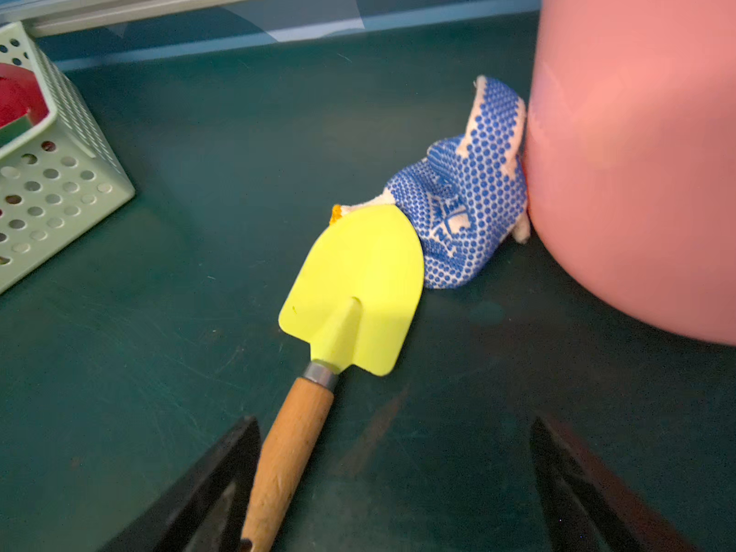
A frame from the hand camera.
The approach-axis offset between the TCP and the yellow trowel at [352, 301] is 0.09 metres.
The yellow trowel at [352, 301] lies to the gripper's left.
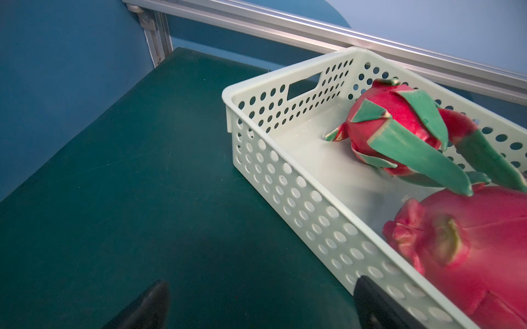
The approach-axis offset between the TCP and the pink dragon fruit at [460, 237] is 0.03 metres.
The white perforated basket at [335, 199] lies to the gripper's right.
